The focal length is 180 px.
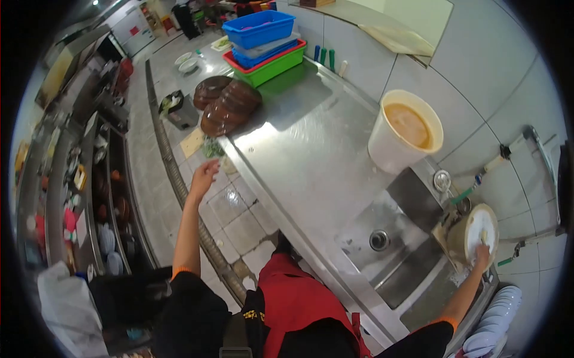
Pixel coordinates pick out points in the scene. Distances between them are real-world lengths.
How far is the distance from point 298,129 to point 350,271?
1.979ft

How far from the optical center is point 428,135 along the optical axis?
0.499m

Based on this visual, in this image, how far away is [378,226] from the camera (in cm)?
90.9

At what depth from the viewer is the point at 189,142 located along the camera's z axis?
5.928 feet

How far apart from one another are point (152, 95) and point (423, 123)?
353.3 centimetres

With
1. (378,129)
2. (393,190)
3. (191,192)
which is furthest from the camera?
(393,190)

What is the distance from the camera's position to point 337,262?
1.903 feet

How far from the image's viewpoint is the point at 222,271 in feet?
4.604

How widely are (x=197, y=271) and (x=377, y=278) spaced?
824 mm

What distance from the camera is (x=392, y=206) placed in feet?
3.010

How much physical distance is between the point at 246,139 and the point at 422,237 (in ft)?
3.373

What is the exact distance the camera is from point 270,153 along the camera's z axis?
2.412ft

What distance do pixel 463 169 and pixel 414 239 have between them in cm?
48.4

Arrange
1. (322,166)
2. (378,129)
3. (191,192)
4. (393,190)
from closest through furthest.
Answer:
1. (191,192)
2. (378,129)
3. (322,166)
4. (393,190)

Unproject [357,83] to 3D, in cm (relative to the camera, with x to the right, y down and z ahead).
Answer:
(33.3, -51.6, 77.6)

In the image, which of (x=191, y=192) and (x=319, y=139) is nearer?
(x=191, y=192)

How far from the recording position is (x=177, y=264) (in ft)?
1.156

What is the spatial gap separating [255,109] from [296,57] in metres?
0.375

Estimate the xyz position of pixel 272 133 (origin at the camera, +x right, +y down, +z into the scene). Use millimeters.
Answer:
(-81, -228, 778)

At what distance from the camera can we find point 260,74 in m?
0.773

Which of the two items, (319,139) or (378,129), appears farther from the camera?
(319,139)

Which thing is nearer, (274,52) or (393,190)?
(274,52)

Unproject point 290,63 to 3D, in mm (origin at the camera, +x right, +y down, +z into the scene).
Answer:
(-7, -648, 819)
